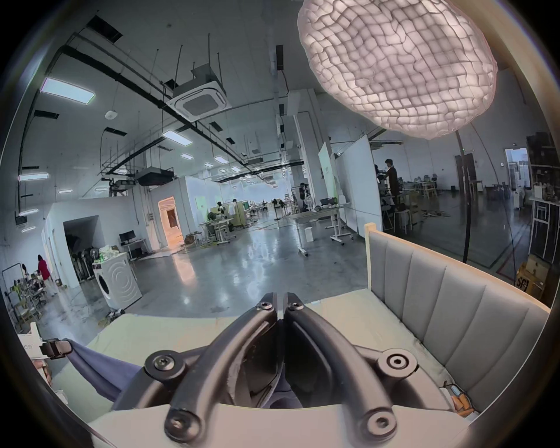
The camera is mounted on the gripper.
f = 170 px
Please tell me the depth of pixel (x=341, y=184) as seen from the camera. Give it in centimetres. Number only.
327.9
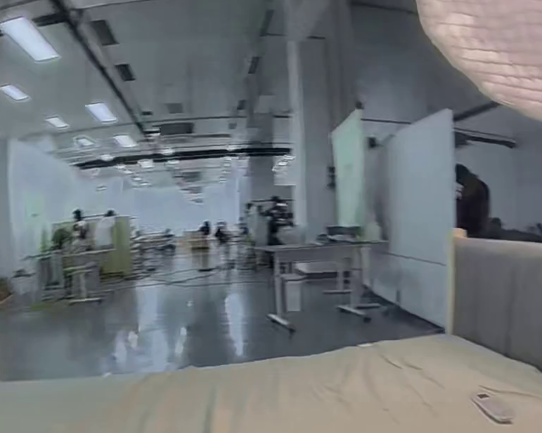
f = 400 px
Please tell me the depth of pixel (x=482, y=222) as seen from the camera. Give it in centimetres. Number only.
419.3
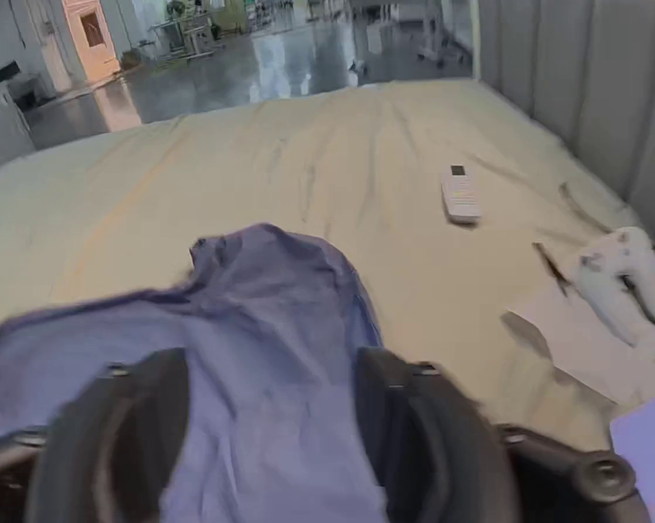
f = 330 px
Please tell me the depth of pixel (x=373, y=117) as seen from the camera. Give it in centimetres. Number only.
65.3
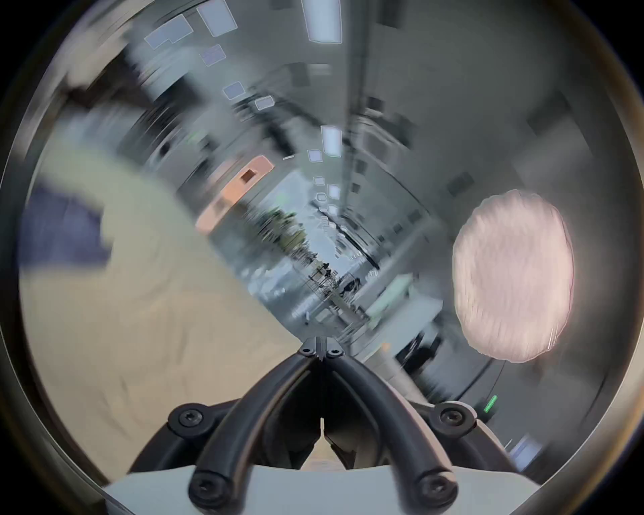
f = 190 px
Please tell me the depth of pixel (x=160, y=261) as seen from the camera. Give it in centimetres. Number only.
51.9
